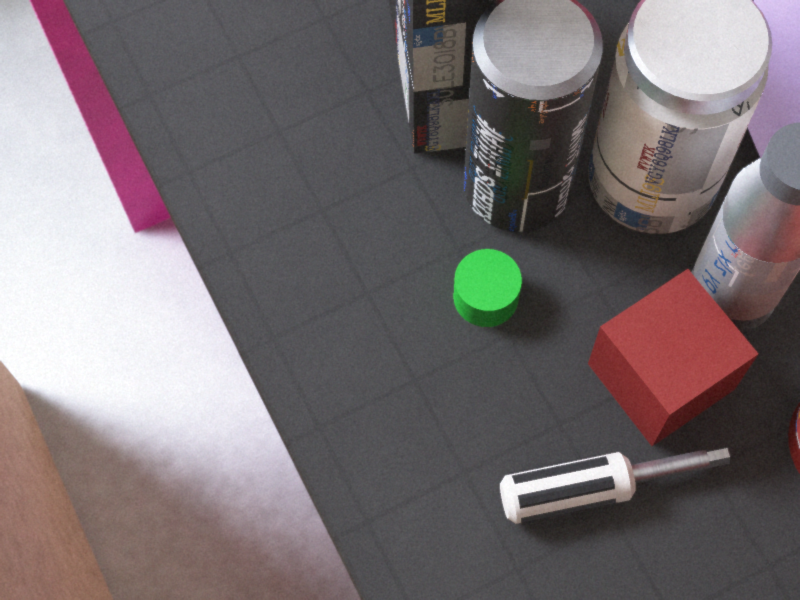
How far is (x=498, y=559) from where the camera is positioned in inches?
24.36

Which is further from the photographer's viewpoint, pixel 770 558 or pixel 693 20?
pixel 770 558

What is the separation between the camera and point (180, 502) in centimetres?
145.2

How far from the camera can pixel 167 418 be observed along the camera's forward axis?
148.6 centimetres

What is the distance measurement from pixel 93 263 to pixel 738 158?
1.004 metres

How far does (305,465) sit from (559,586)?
126 millimetres

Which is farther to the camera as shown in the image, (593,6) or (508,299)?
(593,6)

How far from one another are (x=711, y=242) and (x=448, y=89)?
0.139m

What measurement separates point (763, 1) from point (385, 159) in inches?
8.22

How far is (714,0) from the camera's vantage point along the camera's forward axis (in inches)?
22.64

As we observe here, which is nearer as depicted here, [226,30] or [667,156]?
[667,156]

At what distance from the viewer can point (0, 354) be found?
4.975ft

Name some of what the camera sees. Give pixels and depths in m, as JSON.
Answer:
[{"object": "block", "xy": [670, 356], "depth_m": 0.602}, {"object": "screwdriver", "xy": [591, 482], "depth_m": 0.608}]

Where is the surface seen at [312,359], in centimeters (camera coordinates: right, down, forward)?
(-4.1, 2.8, 65.6)

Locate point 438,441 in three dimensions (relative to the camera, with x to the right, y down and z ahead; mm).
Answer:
(18, 65, 640)

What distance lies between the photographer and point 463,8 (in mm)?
582

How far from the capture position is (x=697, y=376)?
599 millimetres

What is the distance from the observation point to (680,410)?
60.1 centimetres
